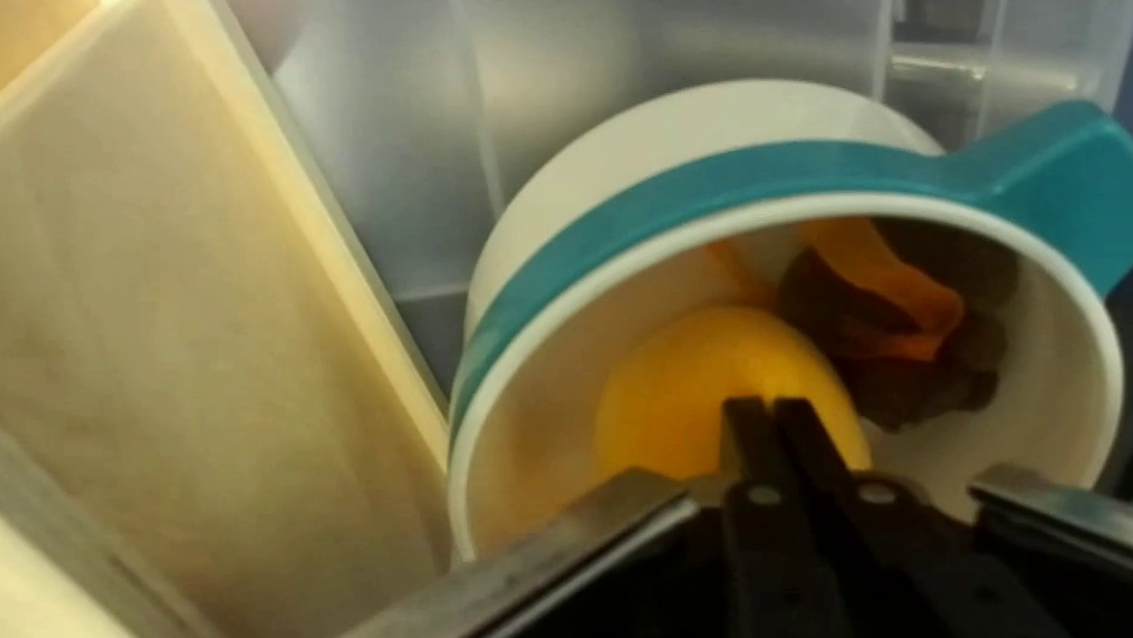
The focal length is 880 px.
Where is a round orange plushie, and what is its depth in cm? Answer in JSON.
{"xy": [670, 382], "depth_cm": 17.8}
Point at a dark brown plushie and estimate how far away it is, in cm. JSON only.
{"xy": [907, 387], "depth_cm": 19.2}
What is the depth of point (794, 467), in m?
0.143
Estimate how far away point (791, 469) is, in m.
0.141
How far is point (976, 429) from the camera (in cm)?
19.0
